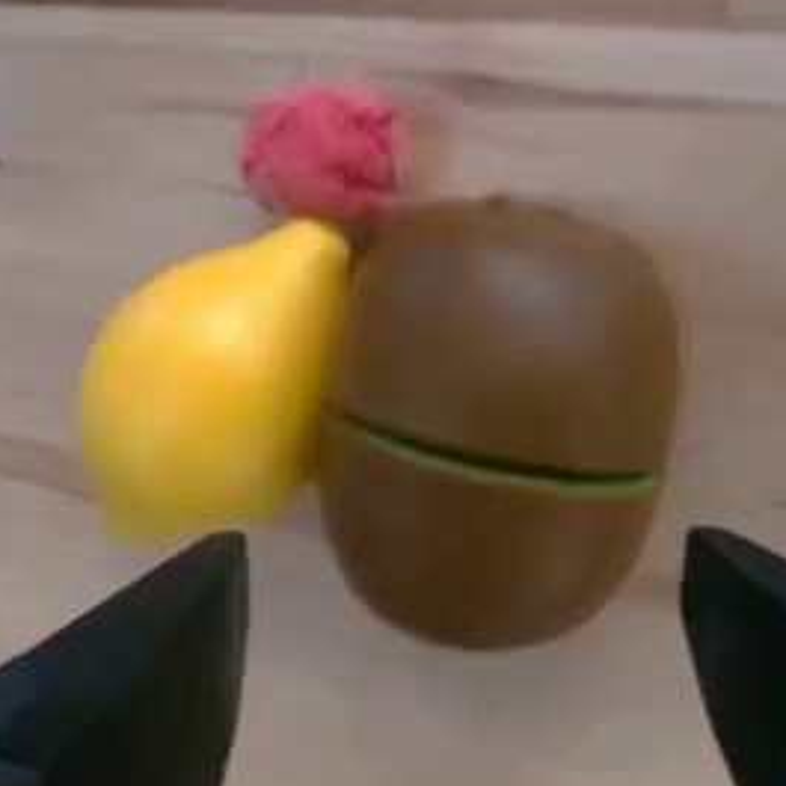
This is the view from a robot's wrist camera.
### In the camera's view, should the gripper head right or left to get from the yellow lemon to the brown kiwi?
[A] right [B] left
[A] right

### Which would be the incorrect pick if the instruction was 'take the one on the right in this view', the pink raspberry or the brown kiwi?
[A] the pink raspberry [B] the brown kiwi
[A] the pink raspberry

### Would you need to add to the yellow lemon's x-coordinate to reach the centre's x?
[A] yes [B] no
[A] yes

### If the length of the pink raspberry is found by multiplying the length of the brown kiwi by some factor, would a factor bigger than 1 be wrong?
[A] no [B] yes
[B] yes

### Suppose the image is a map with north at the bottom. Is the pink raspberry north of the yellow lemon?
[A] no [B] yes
[A] no

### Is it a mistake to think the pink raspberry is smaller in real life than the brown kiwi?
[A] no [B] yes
[A] no

